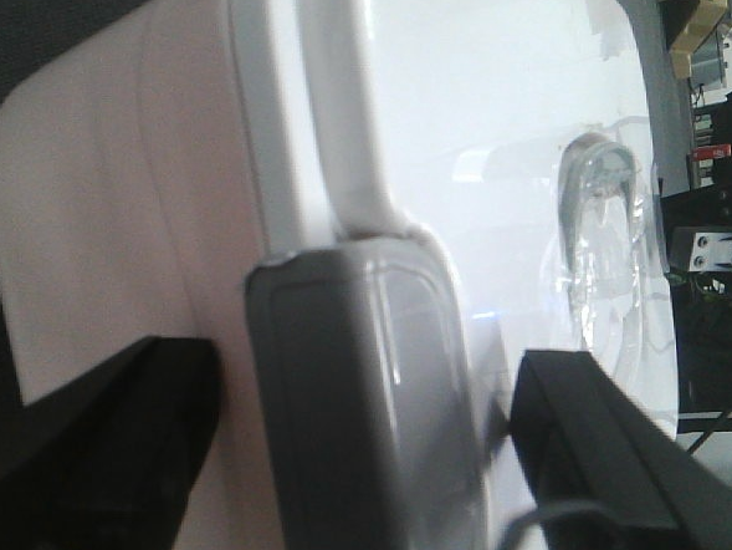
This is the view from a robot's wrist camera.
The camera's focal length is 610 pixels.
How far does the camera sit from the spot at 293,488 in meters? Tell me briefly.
That's 0.084 m.
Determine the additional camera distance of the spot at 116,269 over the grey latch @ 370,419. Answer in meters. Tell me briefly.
It's 0.035 m deeper.
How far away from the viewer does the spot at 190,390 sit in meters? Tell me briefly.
Roughly 0.091 m.
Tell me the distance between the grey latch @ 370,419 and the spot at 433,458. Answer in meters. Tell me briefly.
My estimate is 0.015 m.
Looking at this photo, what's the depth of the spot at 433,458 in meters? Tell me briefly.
Its depth is about 0.090 m.
